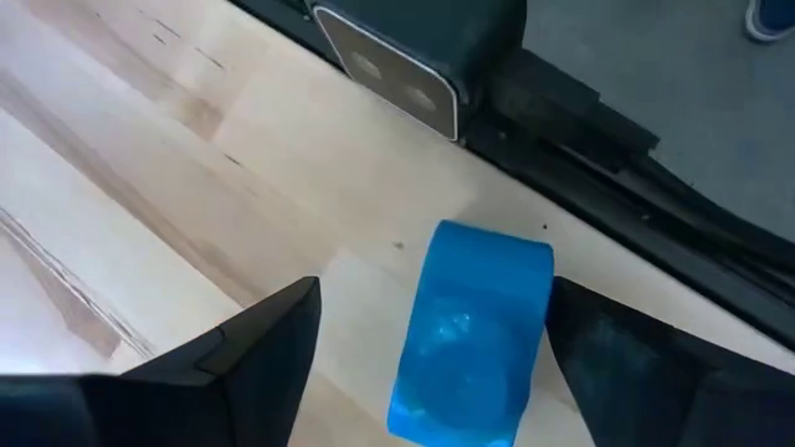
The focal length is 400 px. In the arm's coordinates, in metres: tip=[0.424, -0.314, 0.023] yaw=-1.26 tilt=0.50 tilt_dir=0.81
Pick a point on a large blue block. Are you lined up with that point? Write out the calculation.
Large blue block: pixel (472, 334)
Where the gripper would land: (437, 297)
Gap right in the image ≈ 0.011 m
Gap up in the image ≈ -0.007 m
Image right, in the arm's axes = (cos(yaw), sin(yaw)) = (cos(-1.26), sin(-1.26)) = (0.306, -0.952)
Image up, in the arm's axes = (-sin(yaw), cos(yaw)) = (0.952, 0.306)
Move = gap right · image right + gap up · image up = 0.011 · (0.306, -0.952) + (-0.007) · (0.952, 0.306) = (-0.003, -0.013) m
Goal = tip + move = (0.424, -0.314) + (-0.003, -0.013) = (0.421, -0.327) m
Distance to move = √((-0.003)² + (-0.013)²) = 0.013 m
Lined up (within 0.02 m)? 0.013 < 0.02, so yes
